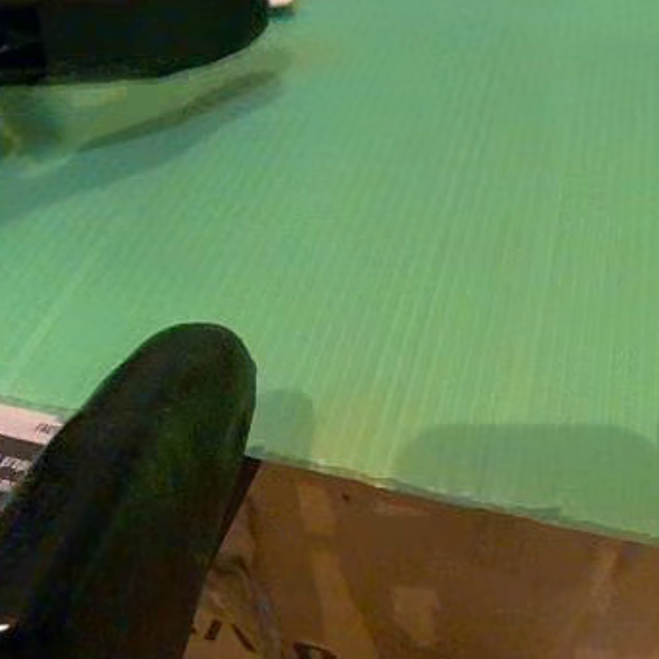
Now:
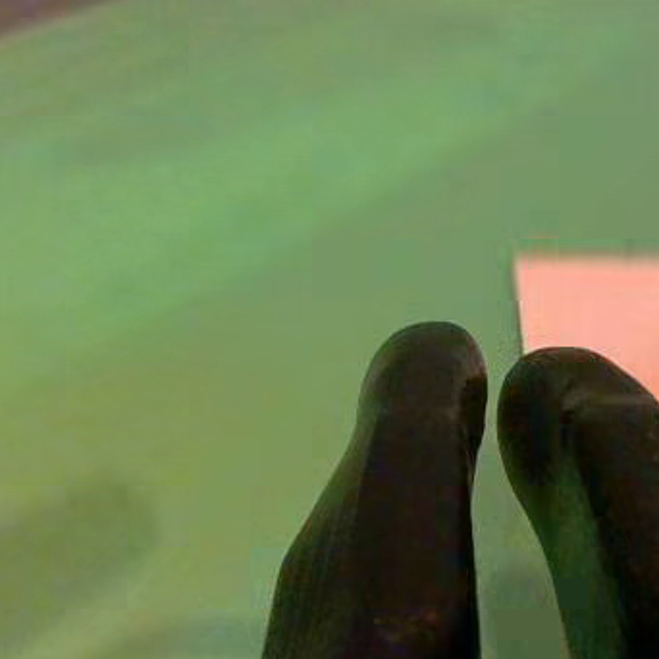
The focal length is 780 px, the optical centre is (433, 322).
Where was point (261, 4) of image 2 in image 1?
out of view
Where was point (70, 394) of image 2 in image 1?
out of view
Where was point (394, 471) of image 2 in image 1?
on the gripper
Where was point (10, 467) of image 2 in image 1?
out of view
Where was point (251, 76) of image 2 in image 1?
out of view
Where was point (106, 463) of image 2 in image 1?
out of view
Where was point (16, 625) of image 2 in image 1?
out of view
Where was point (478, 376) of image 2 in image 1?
on the gripper
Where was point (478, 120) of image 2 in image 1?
out of view
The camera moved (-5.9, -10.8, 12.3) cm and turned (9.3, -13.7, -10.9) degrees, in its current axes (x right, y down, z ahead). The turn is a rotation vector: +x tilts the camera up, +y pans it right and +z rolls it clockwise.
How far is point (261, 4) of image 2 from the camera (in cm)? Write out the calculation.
In image 1: out of view, so can't triangulate
Depth by eye ≈ 40.6 cm
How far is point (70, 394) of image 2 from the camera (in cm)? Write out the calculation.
In image 1: out of view, so can't triangulate
Depth by eye ≈ 18.9 cm
